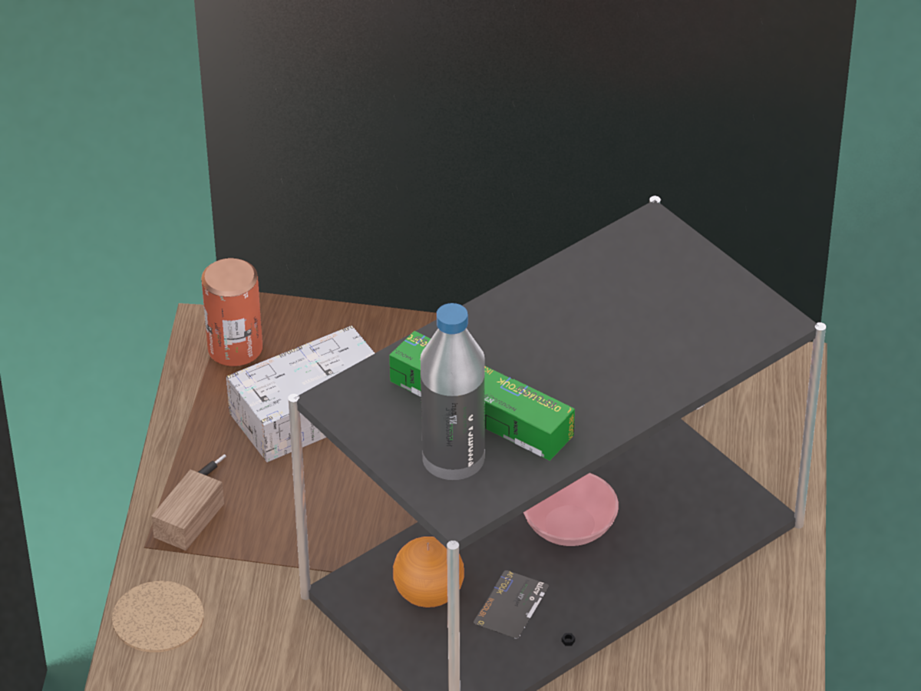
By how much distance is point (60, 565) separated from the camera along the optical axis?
424.5 cm

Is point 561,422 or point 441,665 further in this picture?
point 441,665

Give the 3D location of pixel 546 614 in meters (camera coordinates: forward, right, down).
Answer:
(3.182, 0.094, 0.294)

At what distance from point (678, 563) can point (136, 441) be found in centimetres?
140.4

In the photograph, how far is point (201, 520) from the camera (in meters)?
3.279

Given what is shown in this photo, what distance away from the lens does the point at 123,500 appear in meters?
4.338

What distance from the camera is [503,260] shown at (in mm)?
3857

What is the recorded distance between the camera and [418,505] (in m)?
2.897

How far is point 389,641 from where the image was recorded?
3.155m

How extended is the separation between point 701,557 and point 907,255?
5.247 feet

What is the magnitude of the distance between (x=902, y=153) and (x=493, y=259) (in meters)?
1.286

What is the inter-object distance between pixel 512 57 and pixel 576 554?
70.4 centimetres

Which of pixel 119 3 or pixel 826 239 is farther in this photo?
pixel 119 3

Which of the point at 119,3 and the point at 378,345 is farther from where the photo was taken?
the point at 119,3

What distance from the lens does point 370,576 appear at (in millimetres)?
3223

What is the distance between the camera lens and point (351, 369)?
303.8 cm

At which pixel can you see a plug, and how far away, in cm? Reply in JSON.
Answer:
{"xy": [211, 466], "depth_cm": 335.1}

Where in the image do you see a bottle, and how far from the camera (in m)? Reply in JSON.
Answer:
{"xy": [453, 398], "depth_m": 2.842}

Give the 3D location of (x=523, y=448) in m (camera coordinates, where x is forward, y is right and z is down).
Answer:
(2.953, 0.064, 0.105)
